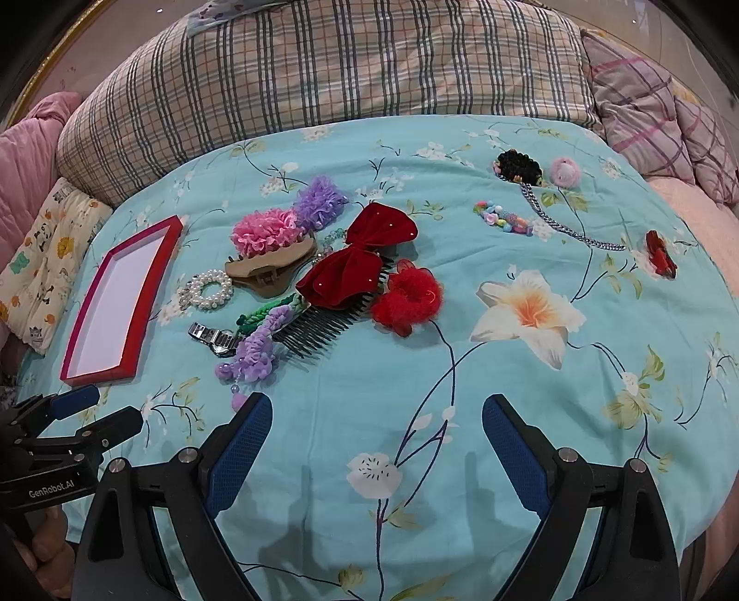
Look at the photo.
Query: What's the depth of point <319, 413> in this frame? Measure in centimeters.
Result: 18.4
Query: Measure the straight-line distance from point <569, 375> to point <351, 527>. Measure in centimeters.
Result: 16.7
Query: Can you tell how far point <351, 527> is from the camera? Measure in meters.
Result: 0.136
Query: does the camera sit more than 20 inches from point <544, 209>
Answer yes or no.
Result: No
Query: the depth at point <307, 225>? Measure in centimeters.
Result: 33.1
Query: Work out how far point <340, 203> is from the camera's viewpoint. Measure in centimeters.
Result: 34.4
